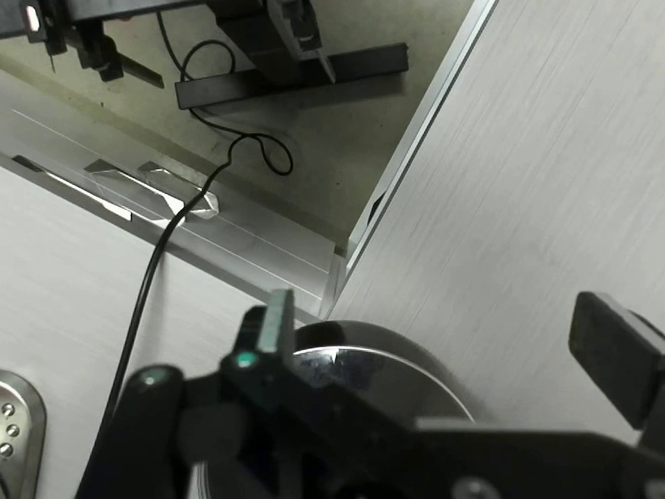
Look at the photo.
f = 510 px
- So how far away from us is the lid at pixel (403, 389) in this picture, in centimetres? A rough figure will do.
- 42cm
- What's the as-the-crow-flies distance from the spot at (567, 169) to the lid at pixel (403, 389), in centimetres? A rough figure will do.
- 26cm
- how far between the spot at (98, 421) and the spot at (80, 94)
In centimetres, please. A rough figure will do.
- 117cm
- If you measured from the camera, would the spot at (567, 169) or the spot at (80, 94) be closer?
- the spot at (567, 169)
- Distance of the spot at (646, 72) from the lens, in centimetres? A rough figure will do.
- 47cm
- Of the spot at (293, 174) and the spot at (519, 163), which lies nearer to the camera?
- the spot at (519, 163)
- Give me the range from the camera to the spot at (98, 421). In centimetres, please. A rough figure will do.
- 59cm
- The spot at (27, 109) is how far from the camera, in centimetres? A rough figure will do.
- 107cm
